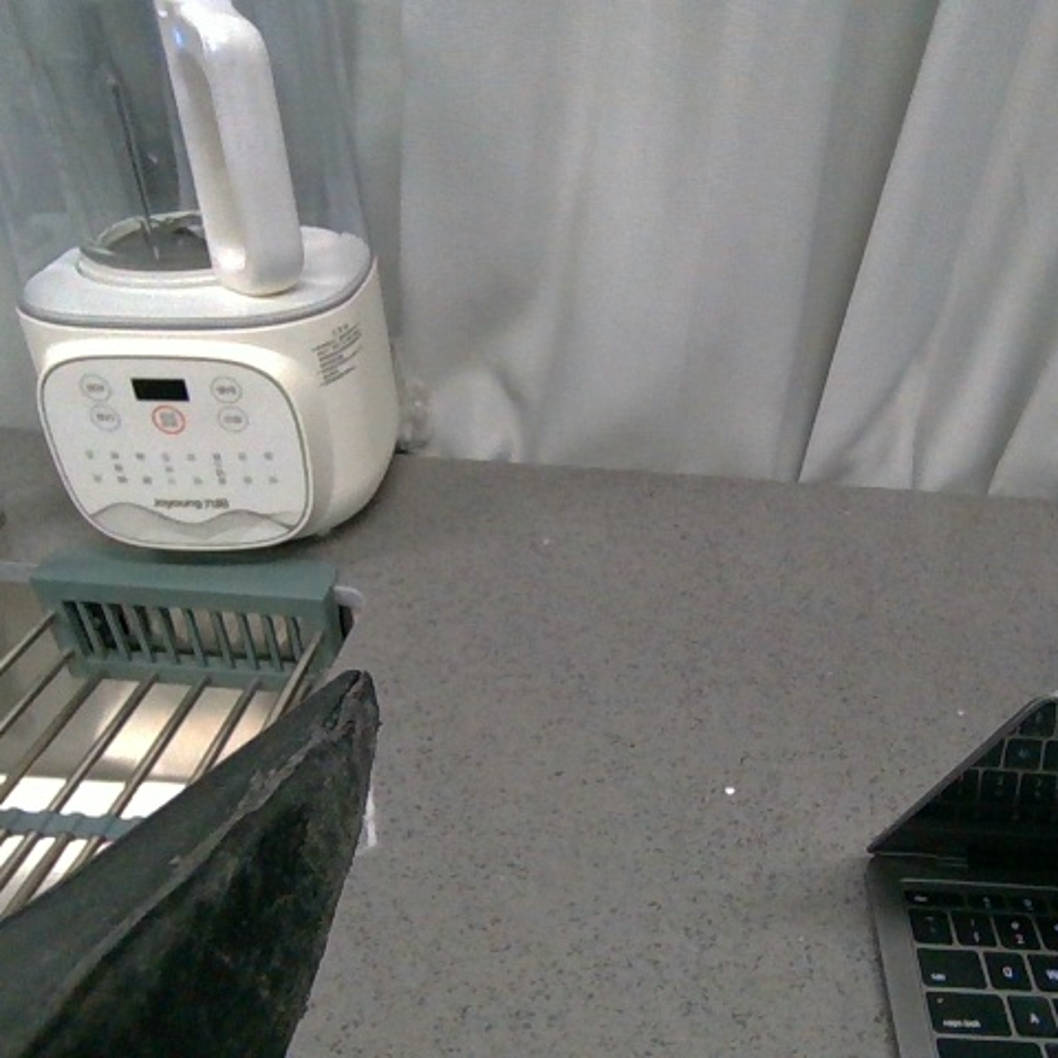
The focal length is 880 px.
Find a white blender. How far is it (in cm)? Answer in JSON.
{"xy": [164, 164], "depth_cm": 53.9}
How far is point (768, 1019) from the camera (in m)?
0.351
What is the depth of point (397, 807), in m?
0.427
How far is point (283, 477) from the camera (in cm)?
54.0
